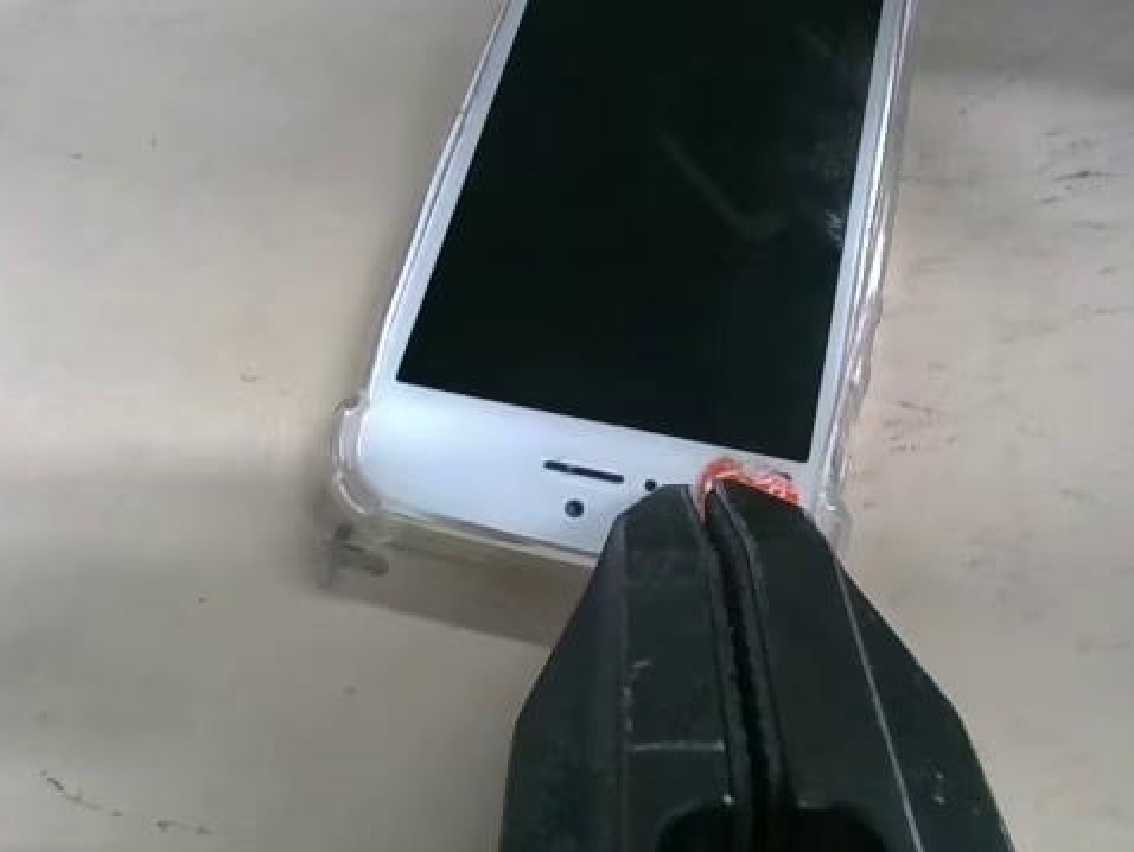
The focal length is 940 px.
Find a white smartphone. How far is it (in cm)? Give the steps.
Pixel: (641, 274)
Endpoints: (445, 157), (879, 267)
Size in the image = sqrt((879 - 445)**2 + (267 - 157)**2) = 448 px
True size ~ 6.0 cm
Distance from the camera = focal length * true size / size in the image = 940 * 6.0 / 448 = 12.6 cm
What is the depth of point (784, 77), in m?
0.131
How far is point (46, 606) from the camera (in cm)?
10.7
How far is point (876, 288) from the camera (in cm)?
12.0
